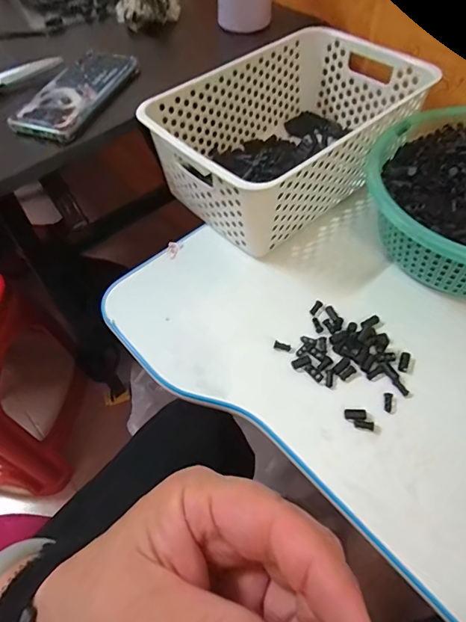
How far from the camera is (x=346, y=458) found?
35.1 centimetres

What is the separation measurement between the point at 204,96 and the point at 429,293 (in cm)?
35.2

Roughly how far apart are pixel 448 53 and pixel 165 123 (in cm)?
35.3

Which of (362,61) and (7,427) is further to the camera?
(7,427)

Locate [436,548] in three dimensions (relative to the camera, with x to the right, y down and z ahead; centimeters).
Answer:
(15.3, 17.9, 31.6)

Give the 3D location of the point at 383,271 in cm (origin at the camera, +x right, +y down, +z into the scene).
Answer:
(16.5, -4.3, 46.1)

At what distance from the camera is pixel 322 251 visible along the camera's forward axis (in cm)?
48.7

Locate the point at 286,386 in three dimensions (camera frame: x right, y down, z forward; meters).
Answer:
(0.049, 0.069, 0.387)

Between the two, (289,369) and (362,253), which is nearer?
(289,369)

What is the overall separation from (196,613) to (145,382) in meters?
0.76

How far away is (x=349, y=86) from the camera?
0.59 m

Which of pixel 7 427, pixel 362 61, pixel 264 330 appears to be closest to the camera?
pixel 264 330

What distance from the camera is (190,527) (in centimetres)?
14.3

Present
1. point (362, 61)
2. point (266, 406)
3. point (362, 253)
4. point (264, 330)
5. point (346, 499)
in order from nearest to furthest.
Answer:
1. point (346, 499)
2. point (266, 406)
3. point (264, 330)
4. point (362, 253)
5. point (362, 61)

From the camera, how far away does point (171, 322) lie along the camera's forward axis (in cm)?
43.3

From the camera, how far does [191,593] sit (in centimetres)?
13.0

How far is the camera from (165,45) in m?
0.62

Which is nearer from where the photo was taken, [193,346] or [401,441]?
[401,441]

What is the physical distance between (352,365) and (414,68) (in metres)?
0.38

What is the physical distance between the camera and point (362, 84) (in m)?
0.57

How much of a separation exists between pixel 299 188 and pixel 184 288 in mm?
159

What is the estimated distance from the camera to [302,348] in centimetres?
40.5

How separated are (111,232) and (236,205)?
0.40 m
